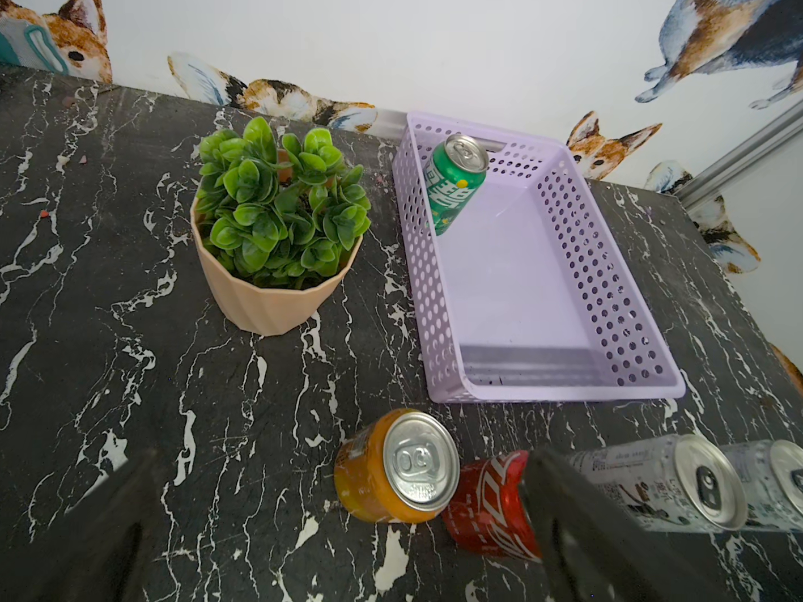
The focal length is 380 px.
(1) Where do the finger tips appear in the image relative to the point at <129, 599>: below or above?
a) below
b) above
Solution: b) above
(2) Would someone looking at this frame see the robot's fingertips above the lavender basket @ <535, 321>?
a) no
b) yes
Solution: a) no
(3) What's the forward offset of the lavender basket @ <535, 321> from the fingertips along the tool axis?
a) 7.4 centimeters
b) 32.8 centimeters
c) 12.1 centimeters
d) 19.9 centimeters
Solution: b) 32.8 centimeters
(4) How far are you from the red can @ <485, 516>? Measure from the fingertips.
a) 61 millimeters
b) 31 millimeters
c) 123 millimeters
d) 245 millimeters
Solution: d) 245 millimeters
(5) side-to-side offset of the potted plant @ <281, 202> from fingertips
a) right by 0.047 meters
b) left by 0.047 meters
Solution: b) left by 0.047 meters
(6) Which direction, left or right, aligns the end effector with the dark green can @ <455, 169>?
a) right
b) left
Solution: a) right
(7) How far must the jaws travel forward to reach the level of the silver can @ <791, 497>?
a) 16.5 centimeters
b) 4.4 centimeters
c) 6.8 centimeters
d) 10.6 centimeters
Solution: d) 10.6 centimeters
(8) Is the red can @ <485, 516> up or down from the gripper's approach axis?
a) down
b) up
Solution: a) down
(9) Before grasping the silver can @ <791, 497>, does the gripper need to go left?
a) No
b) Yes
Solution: a) No
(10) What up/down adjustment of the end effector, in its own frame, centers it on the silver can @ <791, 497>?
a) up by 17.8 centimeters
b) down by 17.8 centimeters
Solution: b) down by 17.8 centimeters
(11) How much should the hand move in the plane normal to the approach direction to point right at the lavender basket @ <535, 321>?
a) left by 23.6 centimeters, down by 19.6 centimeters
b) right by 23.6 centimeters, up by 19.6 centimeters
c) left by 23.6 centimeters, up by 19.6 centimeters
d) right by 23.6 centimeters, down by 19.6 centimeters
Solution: d) right by 23.6 centimeters, down by 19.6 centimeters
